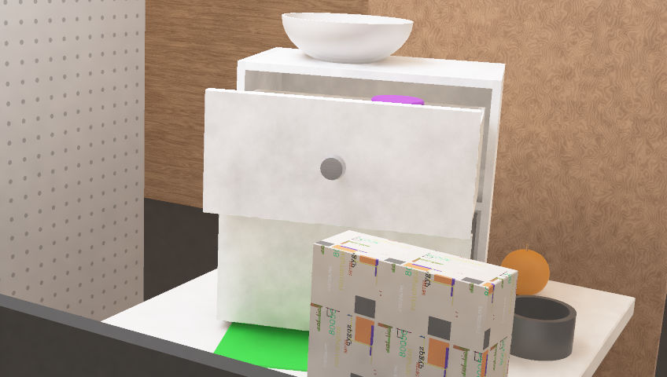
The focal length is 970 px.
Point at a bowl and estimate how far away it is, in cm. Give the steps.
Pixel: (346, 35)
Edge pixels: (289, 36), (405, 40)
Apparent size = sqrt((405 - 289)^2 + (40 - 36)^2) = 116 px
Physical size: about 14.8 cm
Distance from the camera = focal length * physical size / apparent size = 970 * 14.8 / 116 = 123.8 cm
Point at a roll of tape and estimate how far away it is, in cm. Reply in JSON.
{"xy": [542, 332], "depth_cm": 112.4}
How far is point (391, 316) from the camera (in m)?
0.834
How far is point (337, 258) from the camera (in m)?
0.856
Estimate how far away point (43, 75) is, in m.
1.494
